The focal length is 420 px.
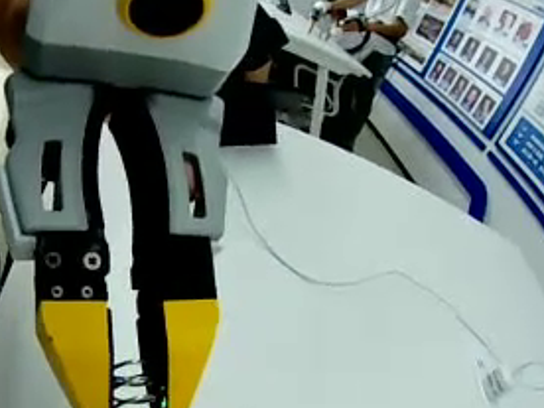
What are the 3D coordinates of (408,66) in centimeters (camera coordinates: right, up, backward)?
(141.9, 138.7, -385.0)

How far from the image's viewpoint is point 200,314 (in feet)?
0.43

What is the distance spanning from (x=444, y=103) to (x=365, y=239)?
314.6 centimetres

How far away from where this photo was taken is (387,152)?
390.8cm

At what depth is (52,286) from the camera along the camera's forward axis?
10.7cm

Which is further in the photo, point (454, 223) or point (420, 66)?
point (420, 66)

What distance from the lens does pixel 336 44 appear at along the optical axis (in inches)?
102.23

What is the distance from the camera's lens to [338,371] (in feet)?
1.22

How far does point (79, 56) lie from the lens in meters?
0.12

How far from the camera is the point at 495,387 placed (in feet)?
1.52

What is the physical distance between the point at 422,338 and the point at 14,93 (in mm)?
506

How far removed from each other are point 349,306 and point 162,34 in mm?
394

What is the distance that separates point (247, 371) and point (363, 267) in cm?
26.3

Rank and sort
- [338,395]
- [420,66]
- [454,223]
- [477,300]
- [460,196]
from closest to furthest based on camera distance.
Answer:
[338,395] < [477,300] < [454,223] < [460,196] < [420,66]

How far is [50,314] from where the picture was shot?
0.10m

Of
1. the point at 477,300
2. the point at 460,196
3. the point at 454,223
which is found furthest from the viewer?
the point at 460,196

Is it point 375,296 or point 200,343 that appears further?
point 375,296

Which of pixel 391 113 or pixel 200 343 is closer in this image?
pixel 200 343

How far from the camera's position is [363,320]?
0.45 metres

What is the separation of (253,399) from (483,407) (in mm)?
354

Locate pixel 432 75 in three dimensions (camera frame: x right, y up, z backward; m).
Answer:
(1.507, 1.189, -3.480)

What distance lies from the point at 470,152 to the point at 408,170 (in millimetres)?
730

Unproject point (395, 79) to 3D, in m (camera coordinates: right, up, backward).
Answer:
(1.316, 1.290, -4.048)
